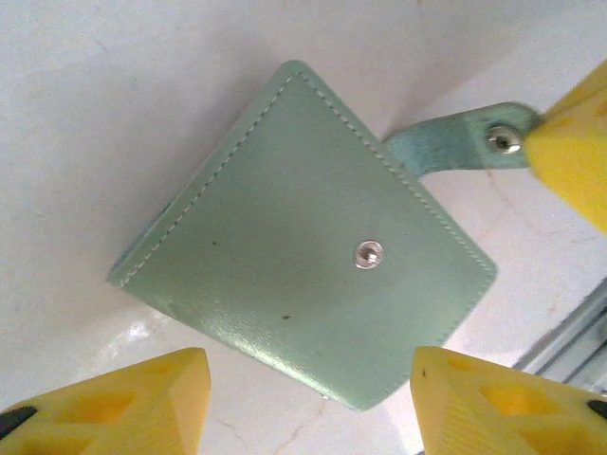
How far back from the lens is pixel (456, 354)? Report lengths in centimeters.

8.3 centimeters.

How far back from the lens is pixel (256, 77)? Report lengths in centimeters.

10.8 centimeters.

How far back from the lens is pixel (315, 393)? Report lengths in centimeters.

15.1 centimeters.

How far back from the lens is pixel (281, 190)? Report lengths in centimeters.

9.7 centimeters.

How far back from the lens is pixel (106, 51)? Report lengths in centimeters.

9.2 centimeters.

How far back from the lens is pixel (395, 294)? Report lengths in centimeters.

12.1 centimeters.

